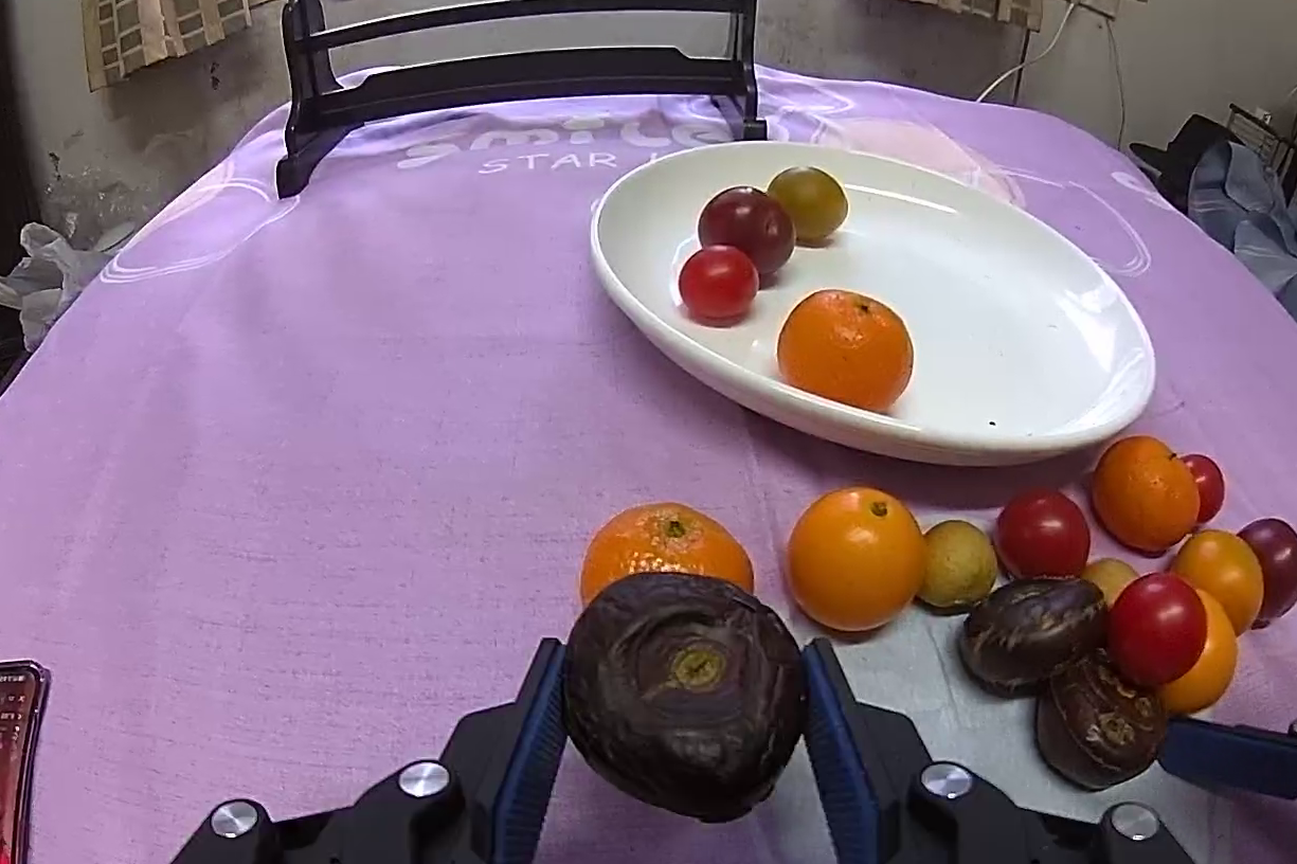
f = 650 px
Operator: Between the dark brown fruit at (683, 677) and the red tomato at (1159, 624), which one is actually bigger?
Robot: the dark brown fruit
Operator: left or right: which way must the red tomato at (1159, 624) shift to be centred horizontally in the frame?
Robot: left
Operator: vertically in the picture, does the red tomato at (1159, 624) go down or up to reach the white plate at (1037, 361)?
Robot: up
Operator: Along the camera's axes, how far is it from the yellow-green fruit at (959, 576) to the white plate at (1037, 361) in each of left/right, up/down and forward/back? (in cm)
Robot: 8.3 cm to the right, then 8.3 cm up, then 9.0 cm forward
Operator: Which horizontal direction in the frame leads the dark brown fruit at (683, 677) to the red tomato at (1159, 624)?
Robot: right
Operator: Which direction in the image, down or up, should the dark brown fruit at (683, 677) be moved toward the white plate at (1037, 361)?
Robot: up
